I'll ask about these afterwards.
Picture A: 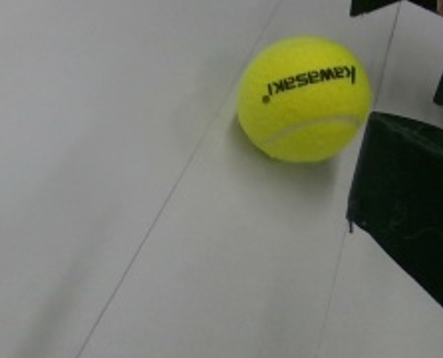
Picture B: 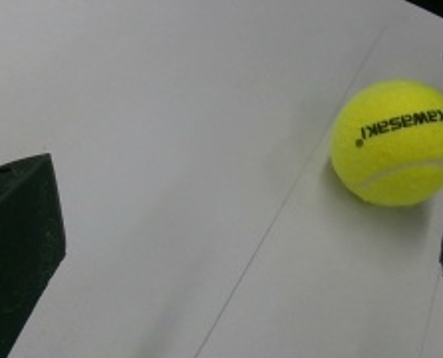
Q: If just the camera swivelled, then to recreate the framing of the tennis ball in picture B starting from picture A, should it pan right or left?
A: left
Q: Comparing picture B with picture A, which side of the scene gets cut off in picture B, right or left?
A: right
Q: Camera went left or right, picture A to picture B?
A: left
